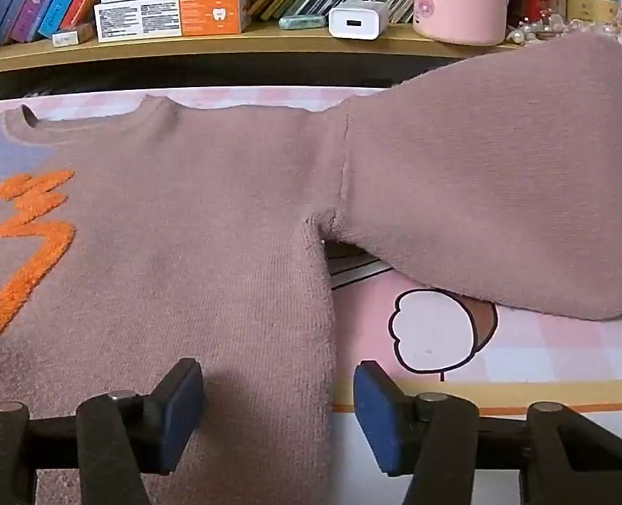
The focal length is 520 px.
Can you tell if the spot at x=592, y=346 is closer to the camera than the spot at x=119, y=246? Yes or no?
=> Yes.
Which of the two, the spot at x=591, y=300 or the spot at x=396, y=108, is further from the camera?
=> spot at x=396, y=108
I want to know how far the spot at x=592, y=346 is from the spot at x=119, y=246. Measure in centimetres. Number only.
=> 20.7
From the camera's point of view, is the spot at x=547, y=311 more than 40 cm away? Yes or no?
=> No.
Can you estimate how far the spot at x=547, y=311 is from the spot at x=249, y=461 (centimetres)? Number only.
=> 13.2
Where along the depth axis is the spot at x=249, y=461, counting from the camera (centimetres)? Number only.
=> 13.9
Please tell me the depth of the spot at x=554, y=338 as seen from the camera. Measure in centimetres. Number only.
=> 18.7
How far is the spot at x=554, y=338 to the spot at x=396, y=108 (centimetres)? Number only.
=> 13.2
